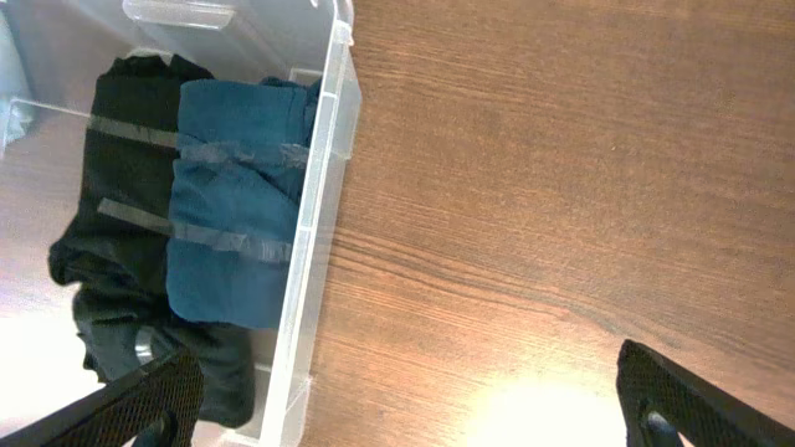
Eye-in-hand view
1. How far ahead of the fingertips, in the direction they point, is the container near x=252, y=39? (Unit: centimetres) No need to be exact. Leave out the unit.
27
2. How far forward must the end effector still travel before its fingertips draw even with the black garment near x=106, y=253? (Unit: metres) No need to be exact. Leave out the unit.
0.21
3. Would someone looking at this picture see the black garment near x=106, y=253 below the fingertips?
no
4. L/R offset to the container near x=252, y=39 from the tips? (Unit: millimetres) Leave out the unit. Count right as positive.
-110
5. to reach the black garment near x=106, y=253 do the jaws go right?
no
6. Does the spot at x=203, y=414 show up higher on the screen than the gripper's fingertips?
no
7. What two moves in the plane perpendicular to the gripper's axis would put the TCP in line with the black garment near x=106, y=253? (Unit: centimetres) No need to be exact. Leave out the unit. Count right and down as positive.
-24, 9
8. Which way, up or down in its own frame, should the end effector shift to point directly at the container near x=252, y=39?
up
